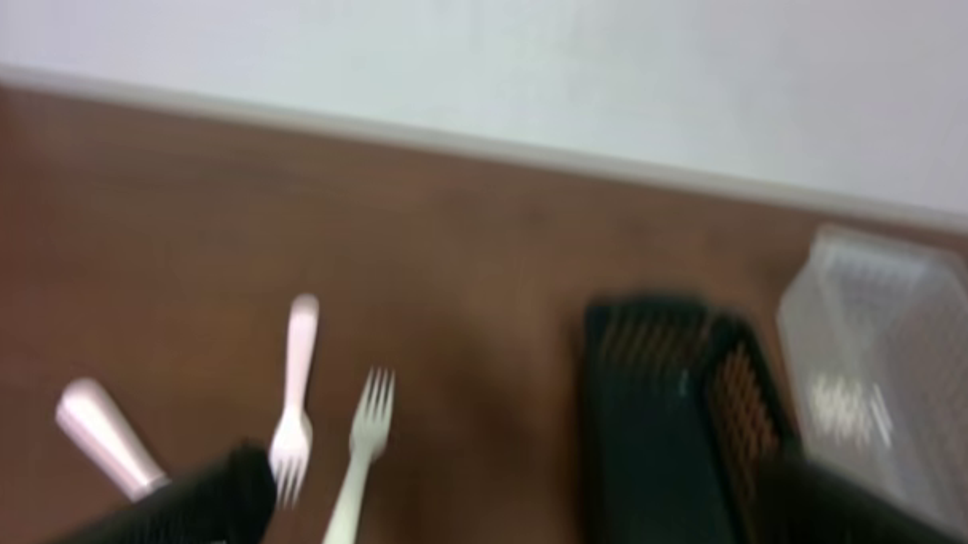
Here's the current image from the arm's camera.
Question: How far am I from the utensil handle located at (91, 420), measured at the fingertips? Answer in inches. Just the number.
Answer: 14.9

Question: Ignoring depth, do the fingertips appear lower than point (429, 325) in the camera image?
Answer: yes

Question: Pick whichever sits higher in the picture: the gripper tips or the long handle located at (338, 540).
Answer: the gripper tips

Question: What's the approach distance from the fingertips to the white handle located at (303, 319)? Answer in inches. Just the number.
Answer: 11.6

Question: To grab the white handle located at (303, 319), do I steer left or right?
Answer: left

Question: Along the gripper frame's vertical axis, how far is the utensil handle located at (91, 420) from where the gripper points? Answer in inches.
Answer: 6.3 down

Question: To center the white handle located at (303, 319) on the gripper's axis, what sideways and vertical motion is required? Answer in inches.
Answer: 6.5 left, 5.4 down

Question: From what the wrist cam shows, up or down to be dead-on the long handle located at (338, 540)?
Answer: down

